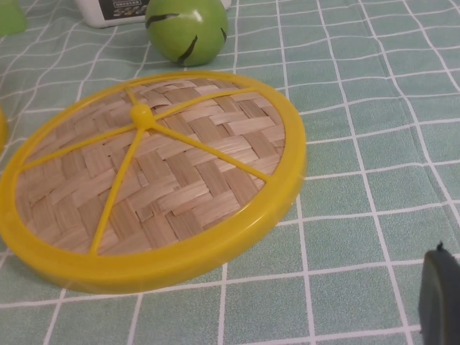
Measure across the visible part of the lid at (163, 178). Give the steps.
Actual size ≈ 21.0 cm
Edge pixels: (0, 233), (304, 131)
Size in pixels = sqrt((304 - 0)^2 + (233 - 131)^2) = 321 px
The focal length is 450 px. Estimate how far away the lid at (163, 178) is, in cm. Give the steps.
Depth = focal length * actual size / size in pixels = 450 * 21.0 / 321 = 29.4 cm
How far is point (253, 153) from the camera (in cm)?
30.4
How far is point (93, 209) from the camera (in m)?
0.276
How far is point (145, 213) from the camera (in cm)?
26.9
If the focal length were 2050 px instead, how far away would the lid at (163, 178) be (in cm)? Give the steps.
Depth = focal length * actual size / size in pixels = 2050 * 21.0 / 321 = 134.1 cm
